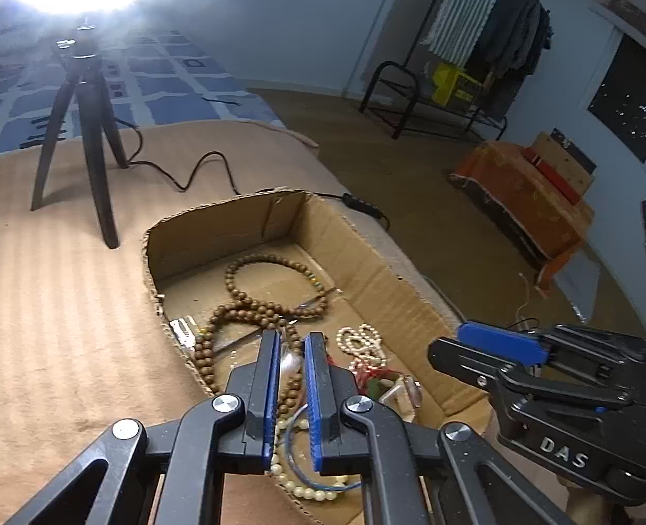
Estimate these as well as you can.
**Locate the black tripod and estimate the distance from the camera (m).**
(x=92, y=133), 0.21 m

